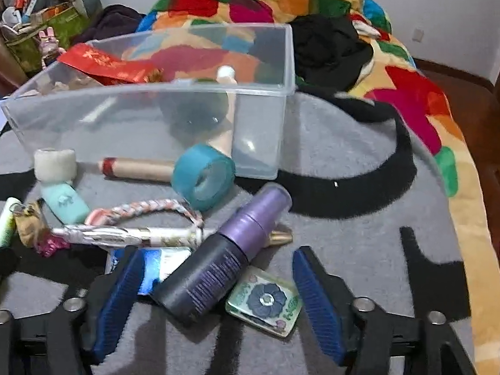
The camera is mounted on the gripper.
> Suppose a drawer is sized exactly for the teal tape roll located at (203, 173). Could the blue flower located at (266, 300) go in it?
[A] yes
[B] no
[A]
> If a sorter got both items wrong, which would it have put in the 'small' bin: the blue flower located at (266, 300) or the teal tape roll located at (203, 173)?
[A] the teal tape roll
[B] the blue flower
[A]
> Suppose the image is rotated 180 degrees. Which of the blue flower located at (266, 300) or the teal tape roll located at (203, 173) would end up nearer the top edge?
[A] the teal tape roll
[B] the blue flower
[B]
